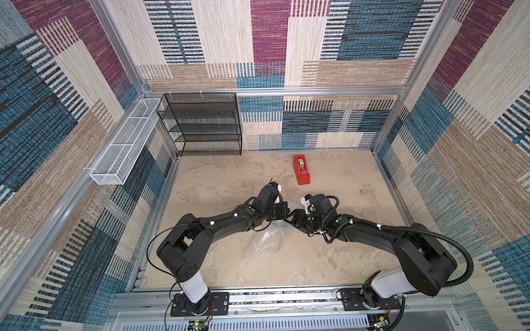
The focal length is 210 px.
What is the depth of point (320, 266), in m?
0.83
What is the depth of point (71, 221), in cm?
60.7
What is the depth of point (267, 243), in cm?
88.7
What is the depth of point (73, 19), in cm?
62.1
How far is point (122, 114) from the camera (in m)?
0.83
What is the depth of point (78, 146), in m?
0.63
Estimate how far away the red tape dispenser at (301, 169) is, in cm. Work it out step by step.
Edge pixels: (297, 154), (305, 184)
Physical size ≈ 16.2 cm
Apparent size = √((305 - 297)² + (184 - 154)²) = 31 px
Depth = focal length · physical size / apparent size = 210 · 16.2 / 31 = 109.7 cm
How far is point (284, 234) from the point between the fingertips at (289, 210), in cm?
10.1
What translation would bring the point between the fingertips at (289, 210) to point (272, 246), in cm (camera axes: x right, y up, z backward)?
-7.3, -14.8, 1.3
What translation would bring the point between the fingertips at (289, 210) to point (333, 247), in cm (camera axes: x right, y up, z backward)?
18.4, -15.1, 1.2
